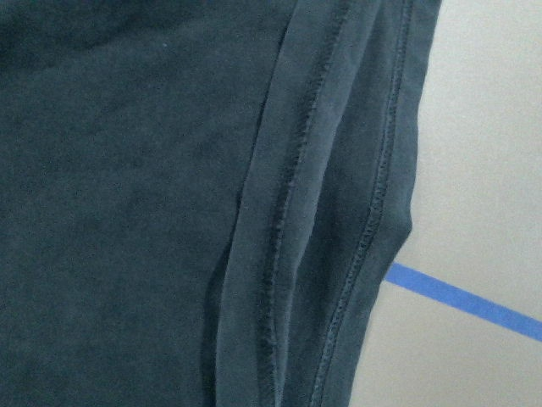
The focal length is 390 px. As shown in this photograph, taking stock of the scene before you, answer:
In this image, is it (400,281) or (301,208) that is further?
(400,281)

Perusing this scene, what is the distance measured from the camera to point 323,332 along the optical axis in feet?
0.545

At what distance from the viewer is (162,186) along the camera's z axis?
14.7cm

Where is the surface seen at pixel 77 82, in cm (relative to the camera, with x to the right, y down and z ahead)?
(-7.0, -4.3, 14.1)

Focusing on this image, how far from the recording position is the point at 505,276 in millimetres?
200

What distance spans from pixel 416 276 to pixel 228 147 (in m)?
0.107

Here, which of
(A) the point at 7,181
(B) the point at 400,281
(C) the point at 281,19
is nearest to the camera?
(A) the point at 7,181

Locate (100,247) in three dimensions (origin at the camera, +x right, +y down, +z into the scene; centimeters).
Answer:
(-6.2, 1.6, 14.2)

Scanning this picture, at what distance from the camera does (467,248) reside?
19.4cm

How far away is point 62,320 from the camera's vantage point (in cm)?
13.7

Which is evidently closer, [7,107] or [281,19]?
[7,107]

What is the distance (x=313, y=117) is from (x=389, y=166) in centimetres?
4.0

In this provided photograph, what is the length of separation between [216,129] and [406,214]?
0.293 ft

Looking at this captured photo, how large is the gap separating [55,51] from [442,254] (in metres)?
0.185

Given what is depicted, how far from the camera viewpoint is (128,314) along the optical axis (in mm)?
144

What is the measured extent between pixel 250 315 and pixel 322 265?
0.119ft

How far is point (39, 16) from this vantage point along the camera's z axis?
0.137m

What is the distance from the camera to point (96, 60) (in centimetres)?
14.2

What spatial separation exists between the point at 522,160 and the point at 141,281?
19.6cm

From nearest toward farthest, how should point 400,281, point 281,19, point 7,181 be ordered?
point 7,181 < point 281,19 < point 400,281

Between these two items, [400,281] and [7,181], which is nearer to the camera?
[7,181]

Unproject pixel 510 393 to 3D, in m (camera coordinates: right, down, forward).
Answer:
(0.122, 0.098, 0.200)

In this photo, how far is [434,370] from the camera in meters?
0.187
